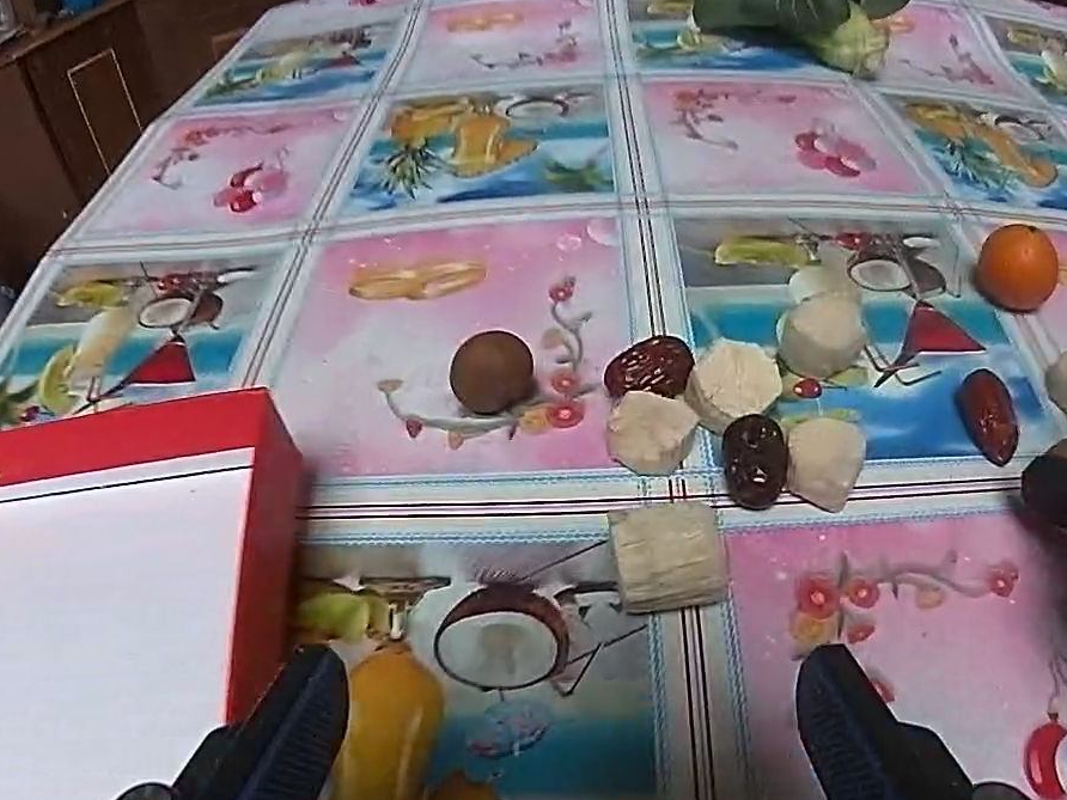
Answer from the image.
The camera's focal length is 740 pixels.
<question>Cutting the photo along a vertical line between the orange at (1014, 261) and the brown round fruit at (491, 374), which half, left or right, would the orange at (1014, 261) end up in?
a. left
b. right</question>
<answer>b</answer>
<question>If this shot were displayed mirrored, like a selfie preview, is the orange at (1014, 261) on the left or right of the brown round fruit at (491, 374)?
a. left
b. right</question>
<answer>a</answer>
